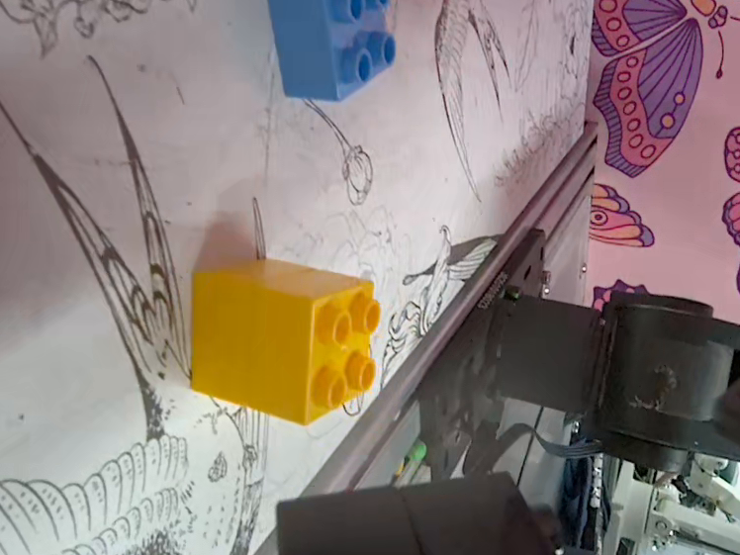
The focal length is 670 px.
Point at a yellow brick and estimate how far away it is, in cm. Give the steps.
Pixel: (285, 322)
Edge pixels: (193, 333), (370, 350)
Size in pixels = √((370 - 193)² + (350 - 333)²) = 178 px
Physical size ≈ 4.8 cm
Distance from the camera = focal length × physical size / size in pixels = 670 × 4.8 / 178 = 18.1 cm
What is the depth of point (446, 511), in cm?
10.3
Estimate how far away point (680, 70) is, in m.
0.547
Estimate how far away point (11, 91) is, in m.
0.126
